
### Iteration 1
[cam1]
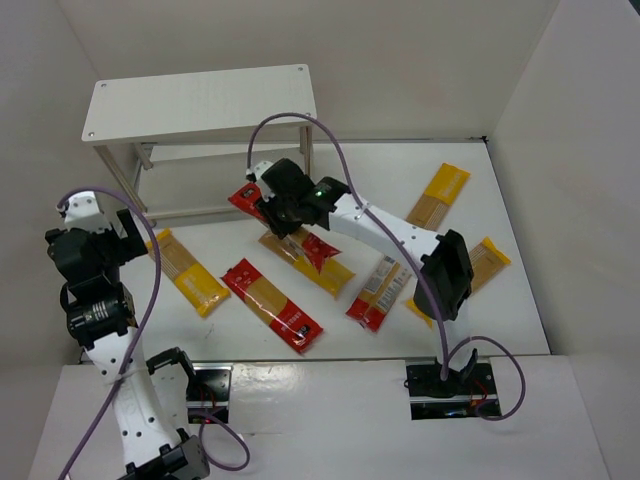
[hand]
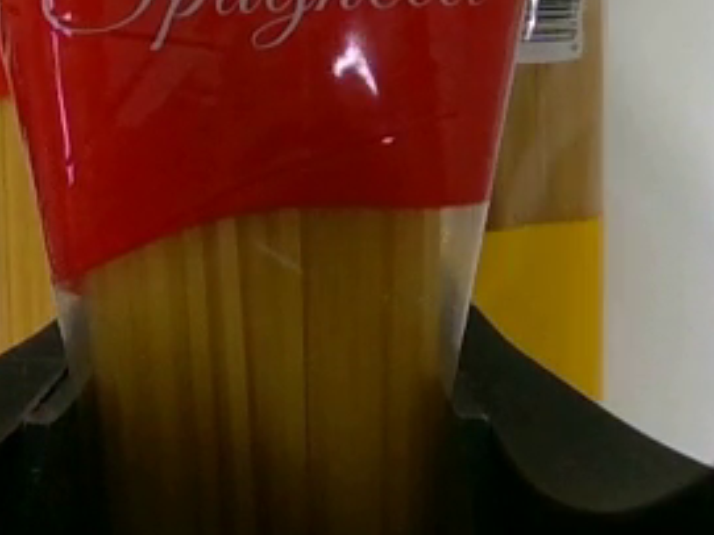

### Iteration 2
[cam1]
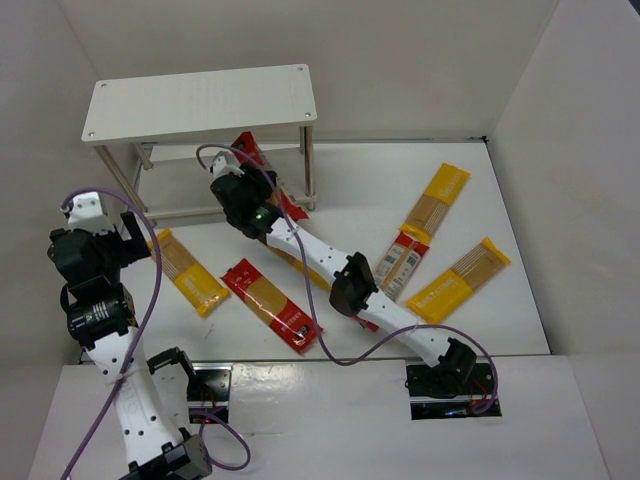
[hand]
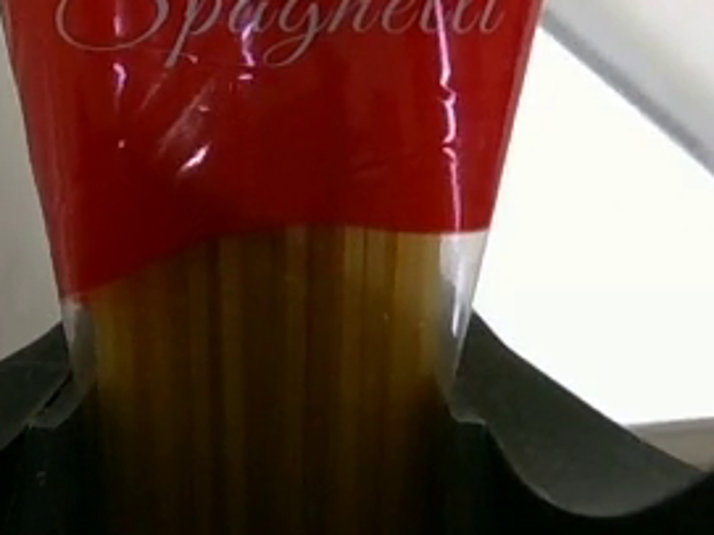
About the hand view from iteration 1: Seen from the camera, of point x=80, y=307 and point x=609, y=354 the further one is point x=609, y=354.
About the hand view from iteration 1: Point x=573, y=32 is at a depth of 28 cm.
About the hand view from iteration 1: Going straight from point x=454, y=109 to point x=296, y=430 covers 3 cm.
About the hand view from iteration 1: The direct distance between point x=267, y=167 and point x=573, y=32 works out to 21 cm.
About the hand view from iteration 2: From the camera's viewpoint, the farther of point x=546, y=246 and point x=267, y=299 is point x=546, y=246.
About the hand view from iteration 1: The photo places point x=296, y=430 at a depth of 9 cm.
